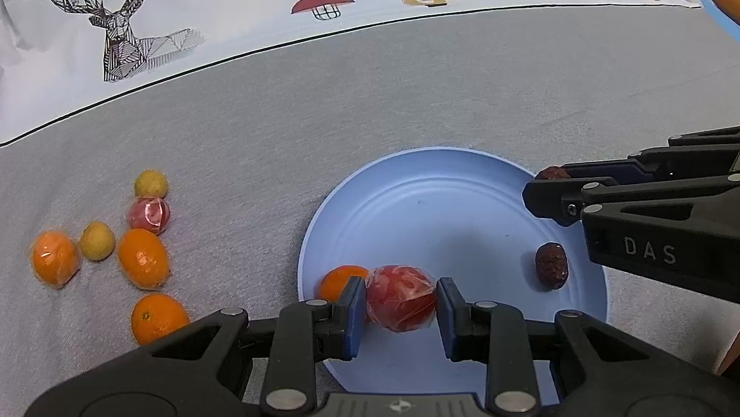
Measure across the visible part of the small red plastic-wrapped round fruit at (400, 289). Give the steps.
Physical size ≈ 2.8 cm
Endpoints: (400, 265), (400, 332)
Apparent size = 332 − 265 = 67 px
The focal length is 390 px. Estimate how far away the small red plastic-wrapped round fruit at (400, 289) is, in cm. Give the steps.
Distance from the camera = focal length × physical size ÷ apparent size = 390 × 2.8 ÷ 67 = 16.3 cm
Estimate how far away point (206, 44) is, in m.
0.374
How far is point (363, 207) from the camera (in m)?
0.268
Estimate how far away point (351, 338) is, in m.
0.105
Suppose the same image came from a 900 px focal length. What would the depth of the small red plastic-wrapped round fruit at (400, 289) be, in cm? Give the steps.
Distance from the camera = focal length × physical size ÷ apparent size = 900 × 2.8 ÷ 67 = 37.6 cm
